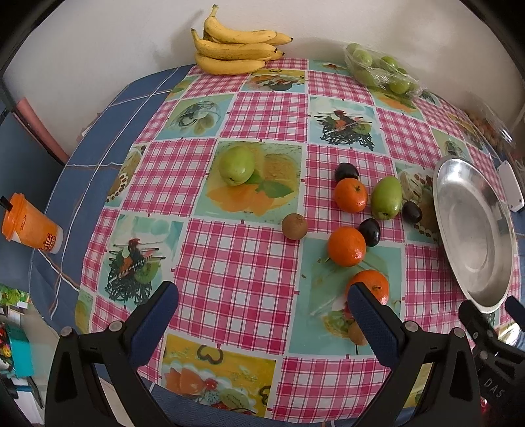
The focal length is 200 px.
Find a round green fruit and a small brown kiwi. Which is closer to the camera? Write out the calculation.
Round green fruit: pixel (236, 165), depth: about 20.0 cm
Small brown kiwi: pixel (295, 226), depth: about 18.0 cm
Comparison: 18.0 < 20.0
Closer: small brown kiwi
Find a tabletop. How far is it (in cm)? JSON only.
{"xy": [236, 263], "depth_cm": 19.3}
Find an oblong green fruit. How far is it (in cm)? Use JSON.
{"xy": [387, 198], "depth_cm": 17.2}
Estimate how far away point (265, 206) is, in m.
0.21
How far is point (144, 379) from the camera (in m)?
0.14
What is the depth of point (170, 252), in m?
0.20
